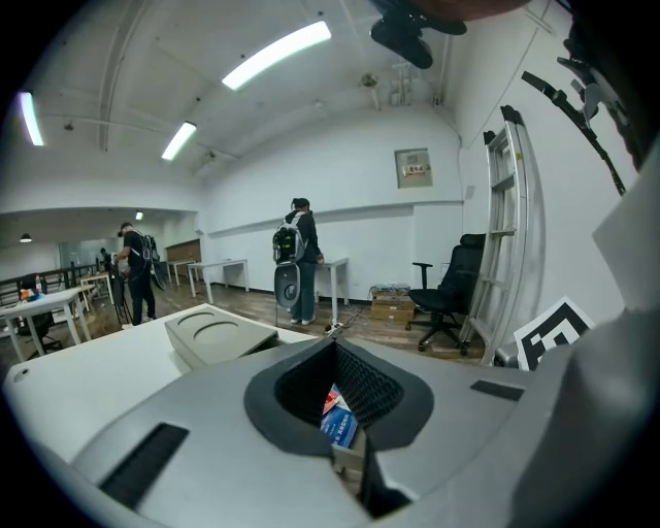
Out of the office chair at column 448, row 300 and pixel column 218, row 178, which one is the farther away? pixel column 218, row 178
So is pixel column 355, row 134 further from the camera than 300 centimetres, would you say? Reply YES or NO. NO
What is the distance between the camera and pixel column 398, row 194? A rough figure will do. Write numbers in words. one hundred eighty-eight centimetres
How much distance separates the camera from pixel column 380, row 333? A rough figure will do. Write numbers in words. one hundred fifty-seven centimetres
Is the camera more than 100 centimetres away from pixel column 226, row 203? Reply YES or NO. YES
What's nearer the camera in this picture, pixel column 326, row 281 or pixel column 229, row 288? pixel column 326, row 281
